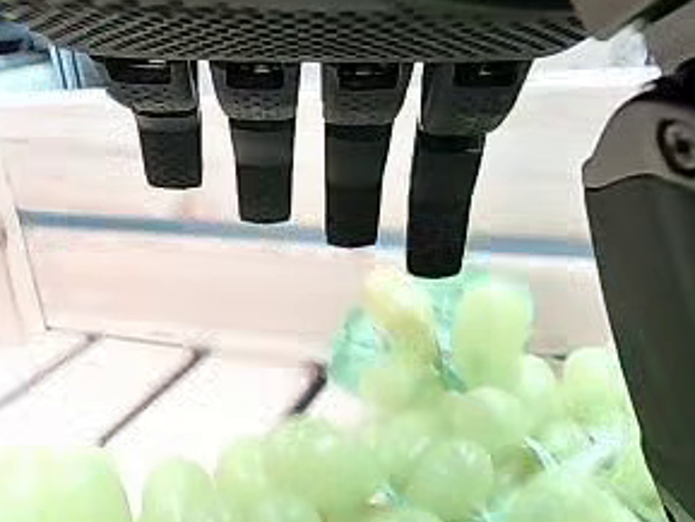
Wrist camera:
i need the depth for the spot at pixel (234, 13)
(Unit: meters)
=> 0.078 m
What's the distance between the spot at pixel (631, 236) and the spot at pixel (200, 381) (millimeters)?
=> 291 mm
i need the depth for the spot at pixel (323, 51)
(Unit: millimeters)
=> 87 mm
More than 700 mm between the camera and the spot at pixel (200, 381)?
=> nope
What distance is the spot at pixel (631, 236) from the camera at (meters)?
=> 0.076 m
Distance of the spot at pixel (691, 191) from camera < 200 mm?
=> yep
